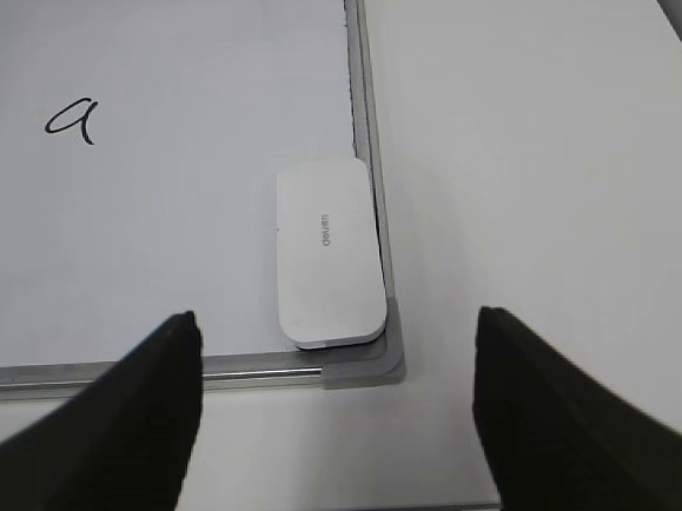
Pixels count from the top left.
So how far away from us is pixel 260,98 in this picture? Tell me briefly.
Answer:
45.6 cm, roughly.
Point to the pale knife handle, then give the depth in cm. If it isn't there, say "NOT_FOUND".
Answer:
NOT_FOUND
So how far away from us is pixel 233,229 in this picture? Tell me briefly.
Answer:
I'd estimate 39.0 cm.
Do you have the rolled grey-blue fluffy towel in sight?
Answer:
no
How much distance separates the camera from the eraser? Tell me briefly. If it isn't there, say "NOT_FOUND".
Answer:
Approximately 36.5 cm.
